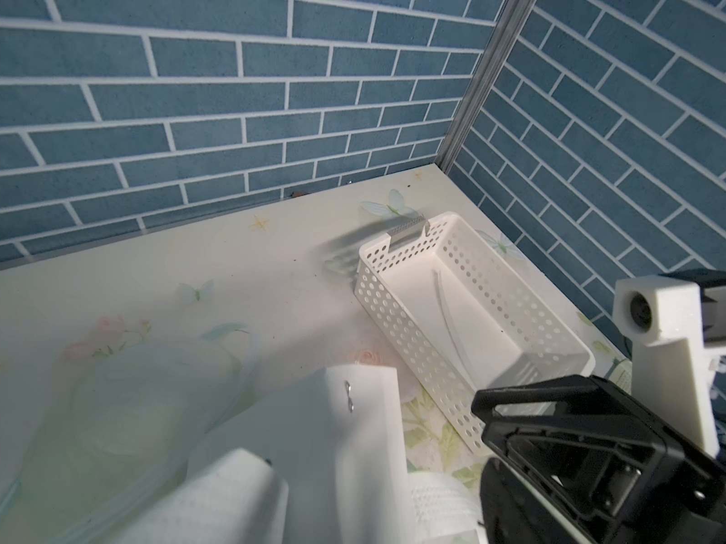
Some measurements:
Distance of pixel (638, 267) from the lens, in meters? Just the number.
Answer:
0.54
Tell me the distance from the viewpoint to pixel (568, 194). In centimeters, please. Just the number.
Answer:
60
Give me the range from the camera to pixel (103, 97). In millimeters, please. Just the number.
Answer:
337
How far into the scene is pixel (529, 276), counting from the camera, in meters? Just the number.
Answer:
0.60
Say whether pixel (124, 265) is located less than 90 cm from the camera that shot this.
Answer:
Yes.
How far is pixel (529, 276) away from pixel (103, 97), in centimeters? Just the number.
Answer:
68
